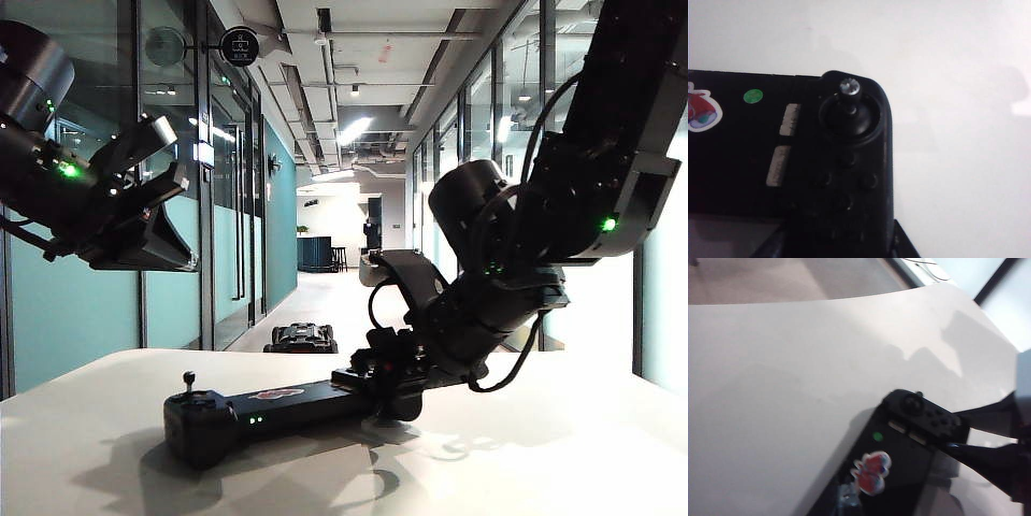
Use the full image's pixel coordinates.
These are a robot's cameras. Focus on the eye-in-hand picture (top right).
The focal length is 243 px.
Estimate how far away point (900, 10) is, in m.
0.202
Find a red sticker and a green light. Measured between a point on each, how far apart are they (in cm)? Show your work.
Red sticker: pixel (702, 113), depth: about 12.5 cm
Green light: pixel (752, 96), depth: about 13.0 cm
Gap in the image plane: about 2.6 cm
Depth gap = 13.0 - 12.5 = 0.5 cm
Total distance = sqrt(gap in the image plane^2 + depth gap^2) = sqrt(2.6^2 + 0.5^2) = 2.6 cm
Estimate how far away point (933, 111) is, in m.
0.160
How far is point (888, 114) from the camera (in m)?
0.119
